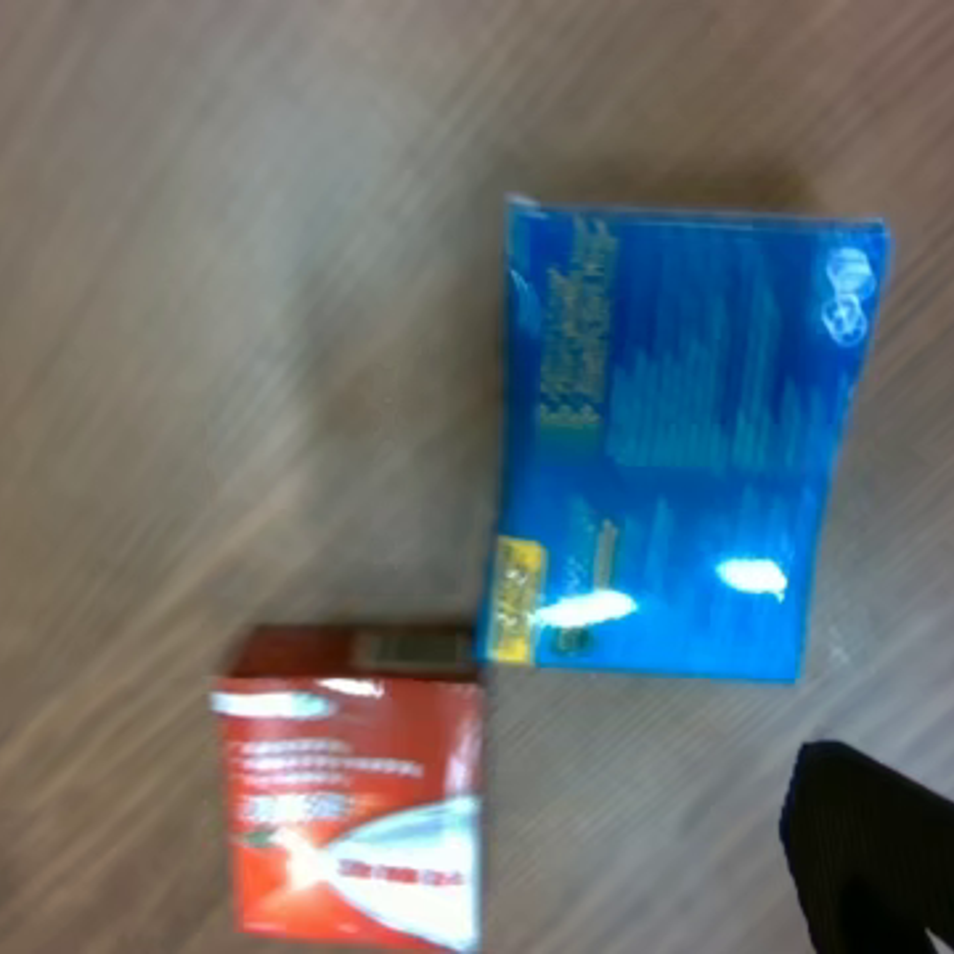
### With respect to the red packet at 345,700, what is the relative position of the blue packet at 685,314 along the camera's left/right, up/down and forward/back axes?
Right: 7.7 centimeters, up: 9.6 centimeters, back: 3.4 centimeters

### Given a 15 centimeters finger opening, is the blue packet at 685,314 too wide?
No

